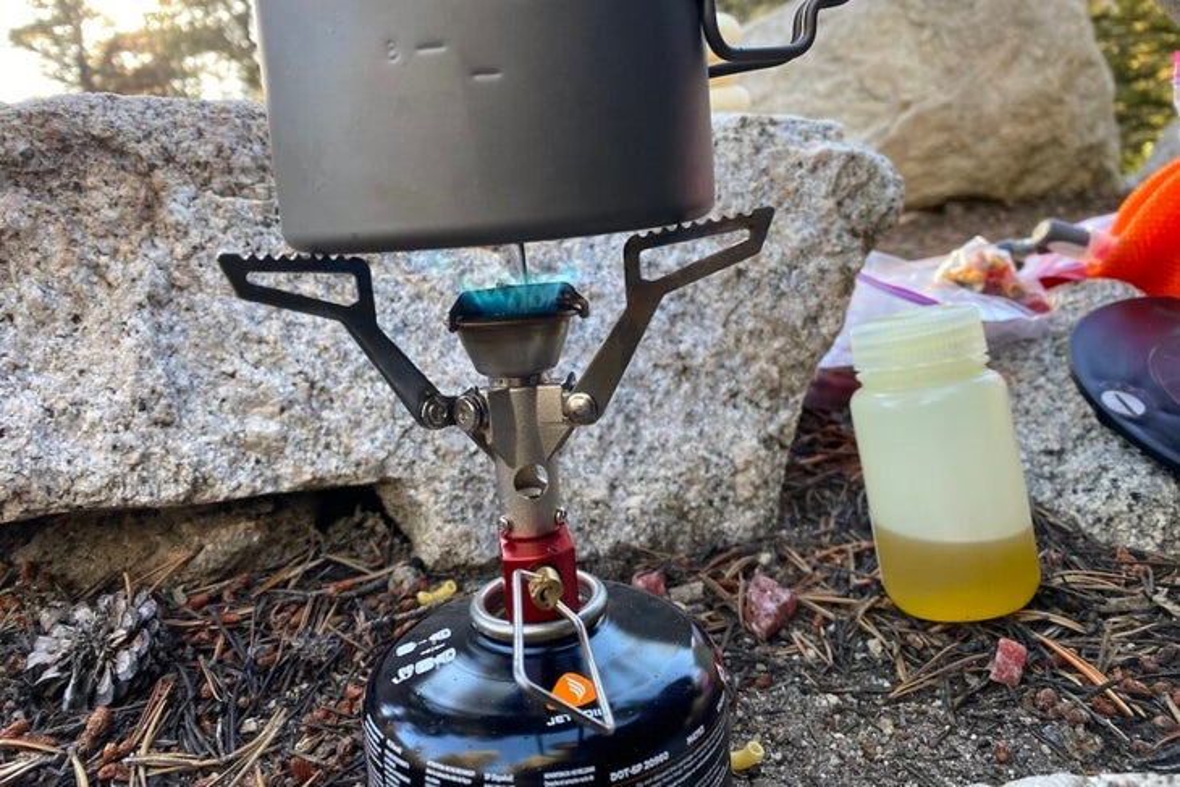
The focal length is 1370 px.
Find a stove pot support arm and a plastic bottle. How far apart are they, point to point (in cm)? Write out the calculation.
Stove pot support arm: at (351, 320), depth ≈ 38.1 cm
Plastic bottle: at (941, 467), depth ≈ 48.9 cm
Offset in the image plane ≈ 19.7 cm
Depth offset = 48.9 - 38.1 = 10.8 cm
Total distance = sqrt(offset in the image plane^2 + depth offset^2) = sqrt(19.7^2 + 10.8^2) = 22.5 cm
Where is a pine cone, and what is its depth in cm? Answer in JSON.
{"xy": [97, 648], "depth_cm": 46.5}
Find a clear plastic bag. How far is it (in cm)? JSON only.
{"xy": [948, 285], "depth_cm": 70.0}
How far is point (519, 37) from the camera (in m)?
0.322
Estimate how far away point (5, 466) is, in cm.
47.2
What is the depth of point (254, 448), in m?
0.504
